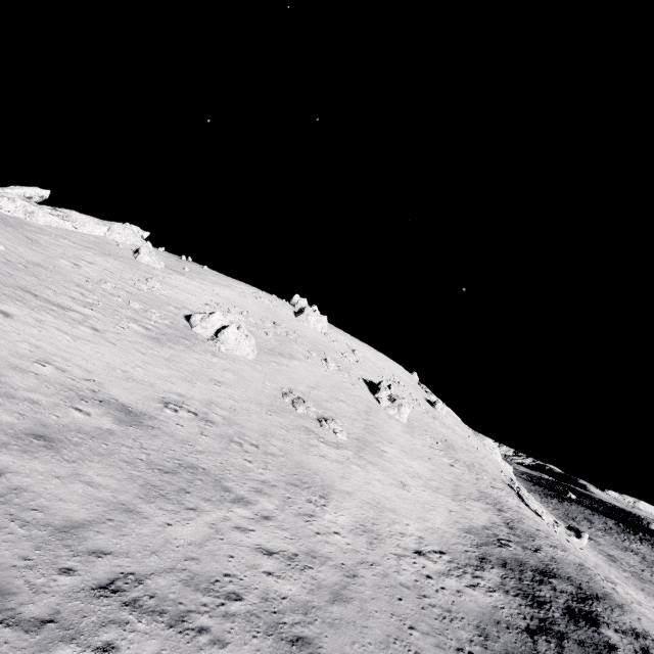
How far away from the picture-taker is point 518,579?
2039 cm

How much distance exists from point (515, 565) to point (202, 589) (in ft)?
73.1

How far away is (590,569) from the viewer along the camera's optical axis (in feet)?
89.4

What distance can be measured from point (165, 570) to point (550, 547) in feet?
107

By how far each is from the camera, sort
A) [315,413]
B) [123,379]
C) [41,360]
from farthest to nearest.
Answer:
[315,413] → [123,379] → [41,360]

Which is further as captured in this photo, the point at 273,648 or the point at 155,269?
the point at 155,269

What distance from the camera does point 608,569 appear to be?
143 ft

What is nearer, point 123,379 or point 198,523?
point 198,523

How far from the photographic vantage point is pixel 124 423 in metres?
15.1

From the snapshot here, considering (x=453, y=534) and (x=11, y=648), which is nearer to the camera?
(x=11, y=648)

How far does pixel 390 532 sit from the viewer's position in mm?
19109

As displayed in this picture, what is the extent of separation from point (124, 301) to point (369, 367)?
136 ft

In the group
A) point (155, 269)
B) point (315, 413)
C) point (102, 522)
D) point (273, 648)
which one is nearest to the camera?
point (273, 648)

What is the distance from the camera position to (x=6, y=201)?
121 ft

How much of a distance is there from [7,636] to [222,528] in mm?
6592

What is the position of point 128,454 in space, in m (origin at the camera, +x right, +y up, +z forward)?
(-8.20, -5.25, 13.49)

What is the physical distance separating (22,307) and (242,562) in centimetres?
1985

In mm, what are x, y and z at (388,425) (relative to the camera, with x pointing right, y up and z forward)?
(7362, -11742, 38938)

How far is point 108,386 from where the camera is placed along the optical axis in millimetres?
17062

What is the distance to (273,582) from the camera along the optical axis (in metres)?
11.3

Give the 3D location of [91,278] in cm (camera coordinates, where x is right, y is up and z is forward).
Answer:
(-2182, 450, 3030)

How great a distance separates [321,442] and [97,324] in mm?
18232

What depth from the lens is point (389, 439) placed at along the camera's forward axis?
3481cm
